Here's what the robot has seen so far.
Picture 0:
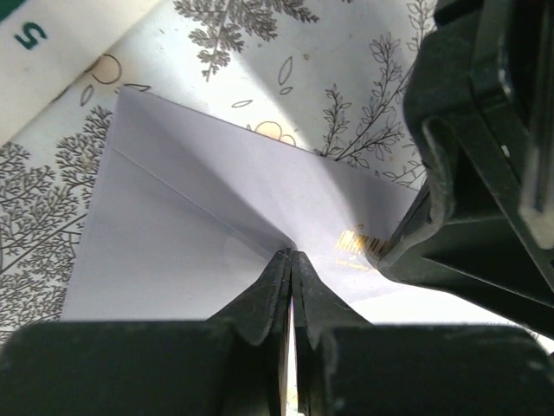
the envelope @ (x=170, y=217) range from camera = 5.2 inches
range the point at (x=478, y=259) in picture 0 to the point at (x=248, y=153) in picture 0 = 3.3 inches
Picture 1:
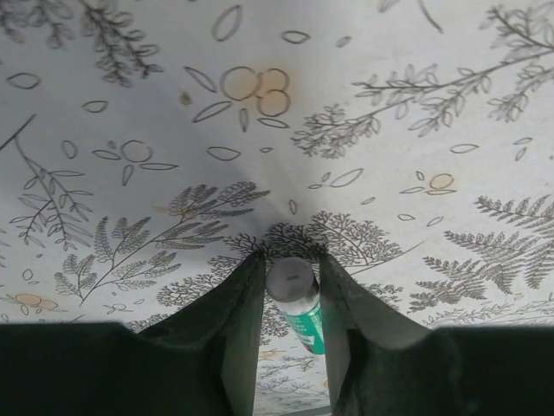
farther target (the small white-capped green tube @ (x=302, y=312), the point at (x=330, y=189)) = the small white-capped green tube @ (x=302, y=312)
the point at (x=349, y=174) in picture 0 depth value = 5.7 inches
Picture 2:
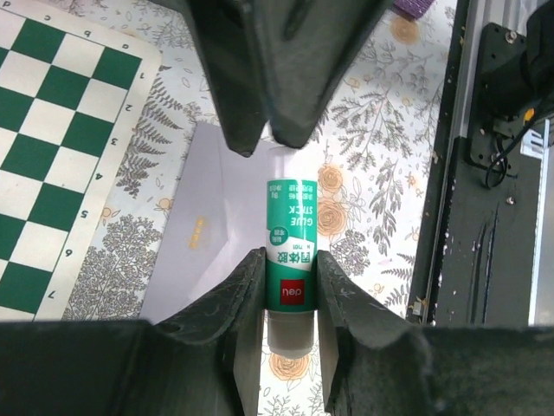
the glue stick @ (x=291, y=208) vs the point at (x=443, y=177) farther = the point at (x=443, y=177)
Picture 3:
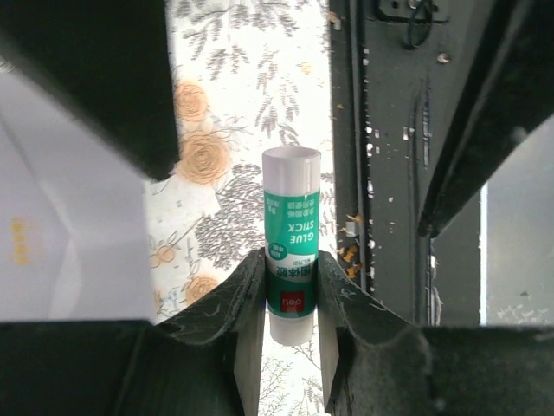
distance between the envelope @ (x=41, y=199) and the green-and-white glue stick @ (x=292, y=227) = 8.5 inches
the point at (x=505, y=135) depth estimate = 2.6 inches
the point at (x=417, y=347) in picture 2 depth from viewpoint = 1.5 inches
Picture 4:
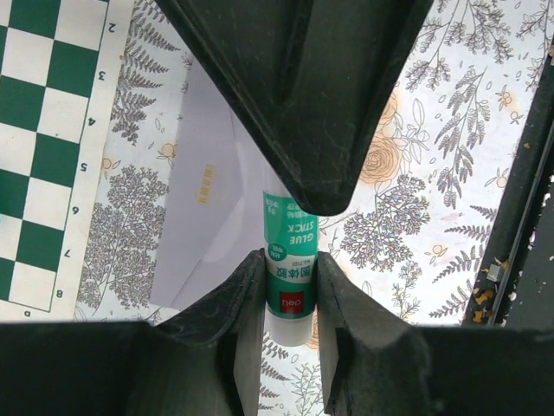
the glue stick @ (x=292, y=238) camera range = 4.9 inches
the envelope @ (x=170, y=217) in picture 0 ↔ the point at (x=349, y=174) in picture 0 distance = 2.7 inches
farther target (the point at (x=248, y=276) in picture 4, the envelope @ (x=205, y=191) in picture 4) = the envelope @ (x=205, y=191) in picture 4
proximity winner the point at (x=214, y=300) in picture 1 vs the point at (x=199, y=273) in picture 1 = the point at (x=214, y=300) in picture 1
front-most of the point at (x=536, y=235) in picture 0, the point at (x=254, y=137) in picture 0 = the point at (x=536, y=235) in picture 0
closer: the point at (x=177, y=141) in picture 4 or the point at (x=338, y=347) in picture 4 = the point at (x=338, y=347) in picture 4
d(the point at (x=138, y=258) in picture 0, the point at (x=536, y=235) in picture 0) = 4.8 inches
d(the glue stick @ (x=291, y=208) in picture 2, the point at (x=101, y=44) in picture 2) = 13.7 inches
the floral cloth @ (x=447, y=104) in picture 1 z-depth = 3.8 inches
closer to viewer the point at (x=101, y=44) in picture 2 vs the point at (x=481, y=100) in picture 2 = the point at (x=101, y=44) in picture 2
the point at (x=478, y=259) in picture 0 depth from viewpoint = 4.5 inches
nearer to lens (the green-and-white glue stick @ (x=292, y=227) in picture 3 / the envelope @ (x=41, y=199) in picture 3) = the green-and-white glue stick
